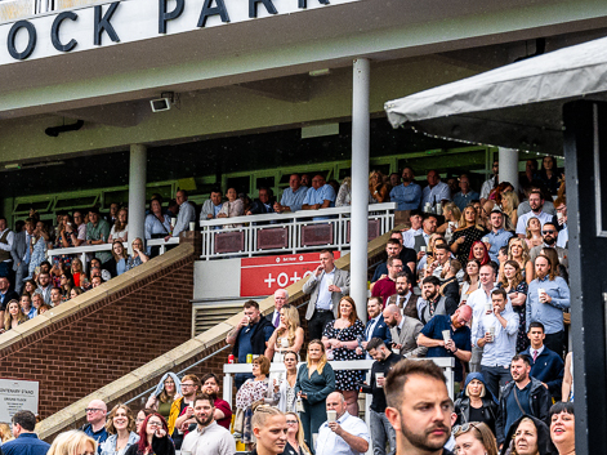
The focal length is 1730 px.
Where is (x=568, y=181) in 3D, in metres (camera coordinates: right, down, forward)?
(1.04, -0.18, 6.90)

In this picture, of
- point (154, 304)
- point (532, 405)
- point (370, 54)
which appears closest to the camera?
point (532, 405)

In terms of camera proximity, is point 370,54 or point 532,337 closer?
point 532,337

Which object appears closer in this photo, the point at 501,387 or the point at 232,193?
the point at 501,387

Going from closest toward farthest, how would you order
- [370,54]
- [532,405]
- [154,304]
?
[532,405]
[370,54]
[154,304]

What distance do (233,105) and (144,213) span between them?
2.56m

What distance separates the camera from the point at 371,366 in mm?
17918

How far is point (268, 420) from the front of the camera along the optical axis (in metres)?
10.5

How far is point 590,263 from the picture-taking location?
6.88 m

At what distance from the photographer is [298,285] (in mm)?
23748

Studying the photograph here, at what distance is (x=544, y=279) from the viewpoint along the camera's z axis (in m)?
17.0

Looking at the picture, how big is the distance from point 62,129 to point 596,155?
2275 centimetres

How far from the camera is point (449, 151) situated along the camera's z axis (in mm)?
26824

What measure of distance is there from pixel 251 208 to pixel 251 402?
29.5 feet

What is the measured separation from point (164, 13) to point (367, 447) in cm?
978

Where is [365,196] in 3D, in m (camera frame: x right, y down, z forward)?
(0.78, -0.40, 22.17)

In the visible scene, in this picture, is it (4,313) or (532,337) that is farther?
(4,313)

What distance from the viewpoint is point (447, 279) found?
18832 millimetres

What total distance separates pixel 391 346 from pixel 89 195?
15458mm

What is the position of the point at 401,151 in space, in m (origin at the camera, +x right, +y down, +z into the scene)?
(1.57, -1.23, 28.04)

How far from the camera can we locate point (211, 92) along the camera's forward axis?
26.8 metres

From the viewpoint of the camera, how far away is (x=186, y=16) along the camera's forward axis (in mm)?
22088

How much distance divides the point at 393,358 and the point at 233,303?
8.53 meters
